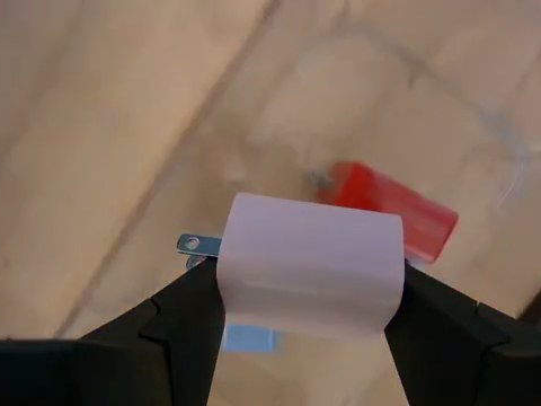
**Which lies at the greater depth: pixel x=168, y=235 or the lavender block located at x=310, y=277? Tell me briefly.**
pixel x=168, y=235

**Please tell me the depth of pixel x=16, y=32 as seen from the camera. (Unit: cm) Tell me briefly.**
Estimated at 19.8cm.

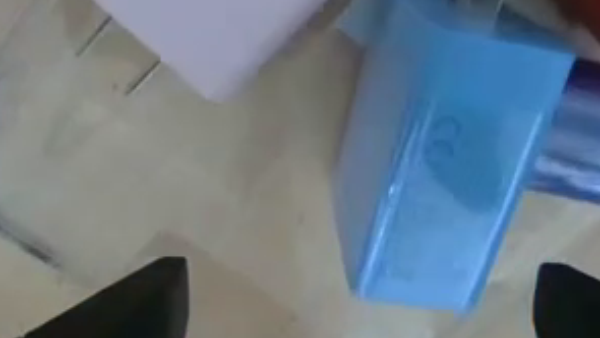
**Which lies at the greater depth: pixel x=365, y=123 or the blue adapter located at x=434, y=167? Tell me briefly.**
pixel x=365, y=123

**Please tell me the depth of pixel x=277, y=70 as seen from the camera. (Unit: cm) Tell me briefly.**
Estimated at 15.8cm.

